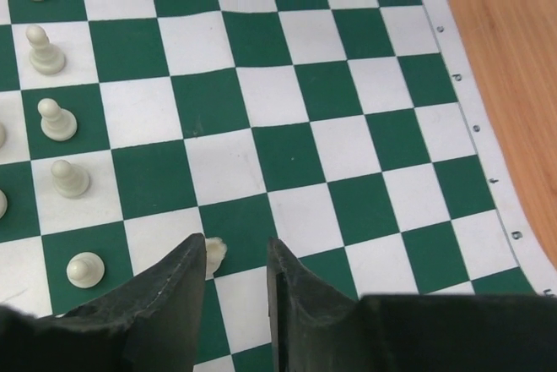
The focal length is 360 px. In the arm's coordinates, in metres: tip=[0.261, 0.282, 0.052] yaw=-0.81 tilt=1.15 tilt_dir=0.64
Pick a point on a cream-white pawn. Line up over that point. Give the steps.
Cream-white pawn: at (215, 252)
Where the gripper would land: (221, 253)
Gap right in the image ≈ -0.003 m
Gap up in the image ≈ 0.000 m
Image right, in the arm's axes = (cos(yaw), sin(yaw)) = (cos(-0.81), sin(-0.81)) = (0.689, -0.724)
Image up, in the arm's axes = (-sin(yaw), cos(yaw)) = (0.724, 0.689)
Move = gap right × image right + gap up × image up = -0.003 × (0.689, -0.724) + 0.000 × (0.724, 0.689) = (-0.002, 0.002) m
Goal = tip + move = (0.261, 0.282) + (-0.002, 0.002) = (0.259, 0.284) m
Length of the move = √((-0.002)² + 0.002²) = 0.003 m
Lined up to begin with (within 0.02 m)? 0.003 < 0.02, so yes
